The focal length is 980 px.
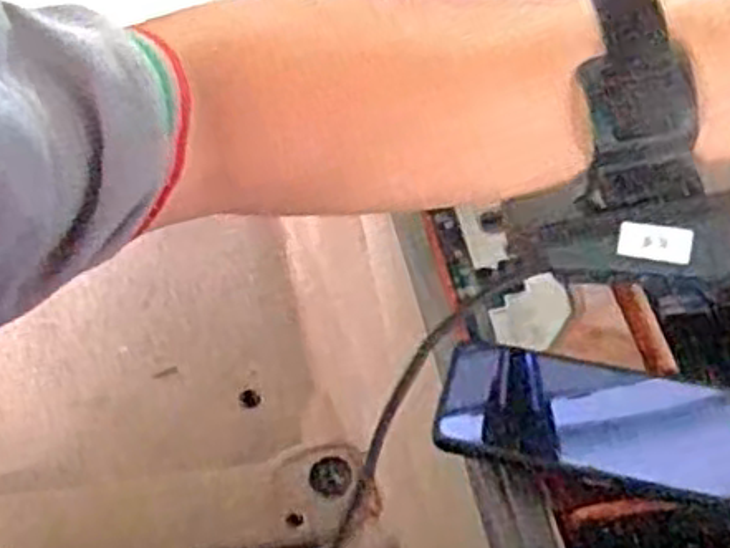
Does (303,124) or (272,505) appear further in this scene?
(272,505)

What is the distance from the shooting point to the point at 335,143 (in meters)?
0.35

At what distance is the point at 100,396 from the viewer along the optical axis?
897 mm

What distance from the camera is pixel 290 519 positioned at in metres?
0.82

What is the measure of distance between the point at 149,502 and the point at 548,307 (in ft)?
1.32

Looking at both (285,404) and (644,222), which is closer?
(644,222)

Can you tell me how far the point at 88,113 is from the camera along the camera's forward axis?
28.2 cm

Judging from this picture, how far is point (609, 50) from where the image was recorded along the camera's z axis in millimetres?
338

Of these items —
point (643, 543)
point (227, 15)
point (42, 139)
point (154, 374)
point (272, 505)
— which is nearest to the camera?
point (42, 139)

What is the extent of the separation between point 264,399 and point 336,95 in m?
0.58

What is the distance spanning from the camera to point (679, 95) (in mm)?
339

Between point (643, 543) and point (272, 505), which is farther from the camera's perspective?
point (272, 505)

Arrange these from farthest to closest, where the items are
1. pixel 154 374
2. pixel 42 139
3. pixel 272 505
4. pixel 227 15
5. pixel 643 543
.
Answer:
pixel 154 374 → pixel 272 505 → pixel 643 543 → pixel 227 15 → pixel 42 139

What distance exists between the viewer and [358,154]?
357mm

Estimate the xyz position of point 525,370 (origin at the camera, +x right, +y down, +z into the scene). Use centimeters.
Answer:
(9.0, 5.4, 57.0)

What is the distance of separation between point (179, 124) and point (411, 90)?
0.285 ft

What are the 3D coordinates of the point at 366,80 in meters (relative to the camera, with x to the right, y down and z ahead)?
(0.000, -0.069, 0.346)

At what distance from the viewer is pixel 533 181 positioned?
1.185ft

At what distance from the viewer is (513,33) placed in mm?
341

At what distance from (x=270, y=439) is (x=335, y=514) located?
0.307 feet

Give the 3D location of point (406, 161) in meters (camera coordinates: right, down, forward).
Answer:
(0.015, -0.041, 0.359)

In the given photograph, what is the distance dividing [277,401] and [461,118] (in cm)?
57.5

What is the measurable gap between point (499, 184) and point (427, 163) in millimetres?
28
